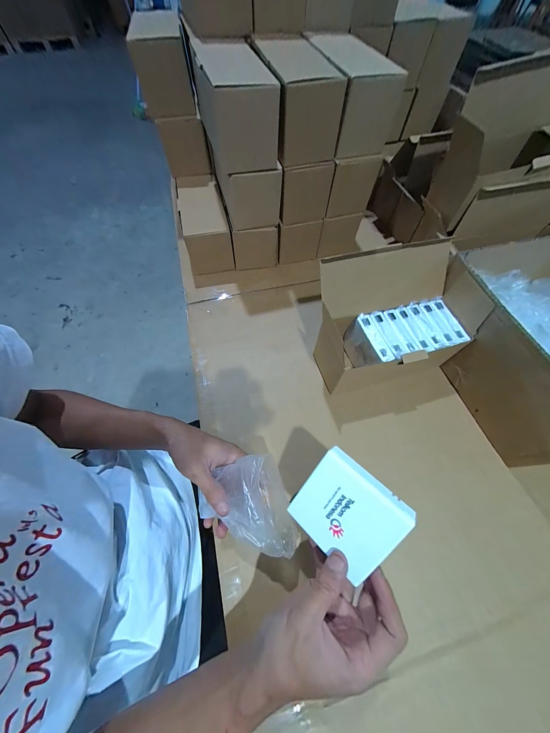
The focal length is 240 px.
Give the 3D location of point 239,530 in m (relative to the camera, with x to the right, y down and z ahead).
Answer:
(-0.041, 0.190, 0.280)

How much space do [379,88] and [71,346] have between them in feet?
5.547

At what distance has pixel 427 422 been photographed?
1.316ft

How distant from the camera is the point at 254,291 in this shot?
0.536m

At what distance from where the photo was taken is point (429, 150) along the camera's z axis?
50.6 centimetres

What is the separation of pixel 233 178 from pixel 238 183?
0.037 ft

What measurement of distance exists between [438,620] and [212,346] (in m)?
0.500

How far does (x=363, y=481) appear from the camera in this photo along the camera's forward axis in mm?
216

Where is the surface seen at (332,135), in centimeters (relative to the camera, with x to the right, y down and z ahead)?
(9.7, -39.1, 40.9)

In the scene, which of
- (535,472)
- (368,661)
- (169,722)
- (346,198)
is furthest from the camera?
(346,198)

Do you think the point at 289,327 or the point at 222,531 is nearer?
the point at 222,531

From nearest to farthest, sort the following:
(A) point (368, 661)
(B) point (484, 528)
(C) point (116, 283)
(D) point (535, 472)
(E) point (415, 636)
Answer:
1. (A) point (368, 661)
2. (E) point (415, 636)
3. (B) point (484, 528)
4. (D) point (535, 472)
5. (C) point (116, 283)

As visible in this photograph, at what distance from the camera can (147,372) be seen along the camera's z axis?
4.232 feet

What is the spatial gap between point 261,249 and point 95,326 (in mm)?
1371

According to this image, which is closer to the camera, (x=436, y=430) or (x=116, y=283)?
(x=436, y=430)

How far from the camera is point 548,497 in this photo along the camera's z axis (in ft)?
1.168

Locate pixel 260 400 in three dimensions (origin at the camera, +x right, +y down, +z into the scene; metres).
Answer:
(-0.025, 0.059, 0.417)

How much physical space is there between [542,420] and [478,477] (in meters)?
0.117

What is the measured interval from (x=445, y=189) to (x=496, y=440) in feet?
1.483

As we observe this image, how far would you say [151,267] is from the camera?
166.4 cm

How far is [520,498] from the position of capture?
13.33 inches

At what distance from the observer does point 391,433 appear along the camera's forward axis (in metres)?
0.397

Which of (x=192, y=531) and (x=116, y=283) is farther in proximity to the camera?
(x=116, y=283)
